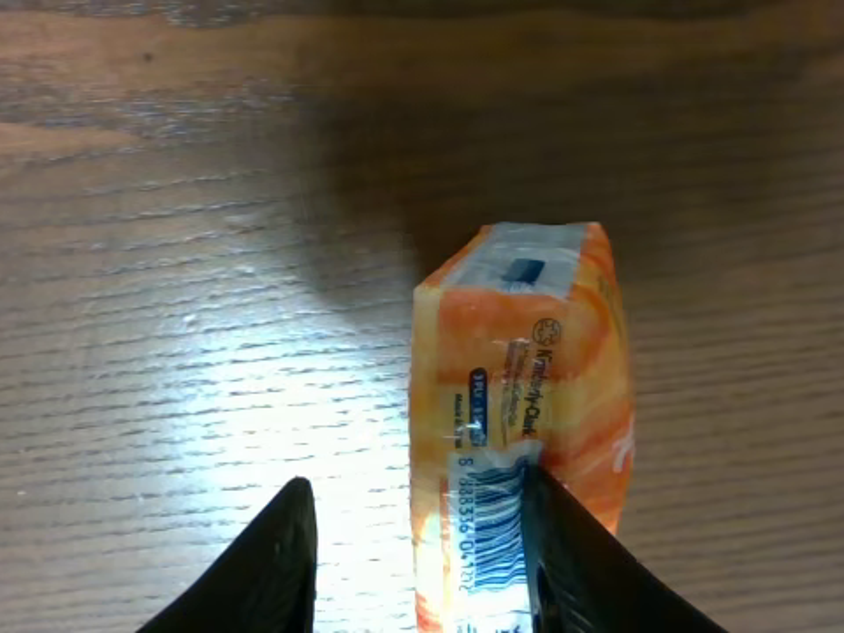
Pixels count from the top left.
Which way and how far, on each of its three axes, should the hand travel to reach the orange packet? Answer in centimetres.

1.8 cm to the right; 2.5 cm up; 0.3 cm forward.

